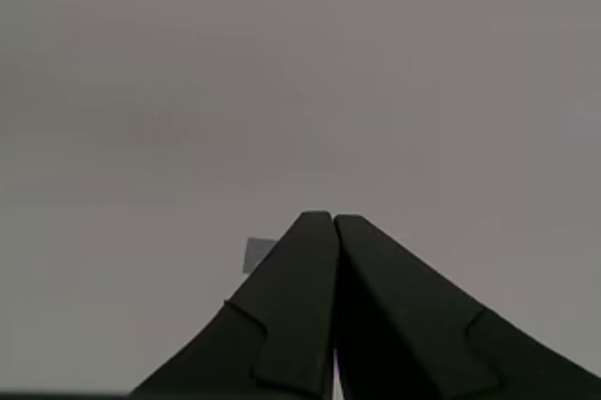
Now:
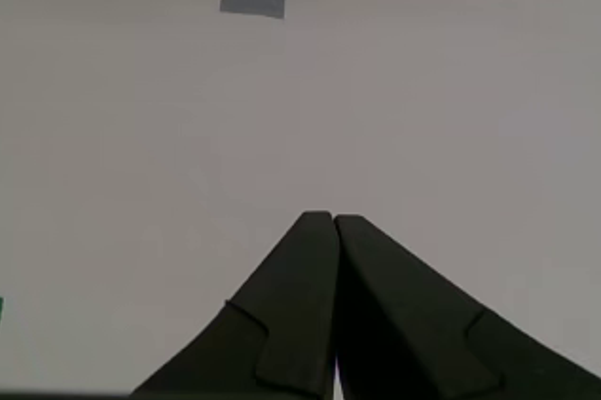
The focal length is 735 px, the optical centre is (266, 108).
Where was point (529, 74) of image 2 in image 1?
hidden
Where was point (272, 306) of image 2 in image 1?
on the gripper
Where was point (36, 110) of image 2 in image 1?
[115, 336]
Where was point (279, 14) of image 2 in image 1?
hidden
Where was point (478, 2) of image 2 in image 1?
hidden
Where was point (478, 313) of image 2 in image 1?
on the gripper
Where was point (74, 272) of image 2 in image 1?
out of view
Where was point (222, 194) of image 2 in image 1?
hidden
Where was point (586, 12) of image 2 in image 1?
[481, 275]
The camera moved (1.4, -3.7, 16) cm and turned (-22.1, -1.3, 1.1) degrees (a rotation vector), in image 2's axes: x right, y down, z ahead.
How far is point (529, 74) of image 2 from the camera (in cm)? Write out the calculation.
Same point in image 1: hidden, so can't triangulate
Depth ≈ 29.0 cm
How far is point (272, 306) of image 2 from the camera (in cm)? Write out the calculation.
Same point in image 1: it moves with the camera, so can't triangulate
Depth ≈ 7.3 cm
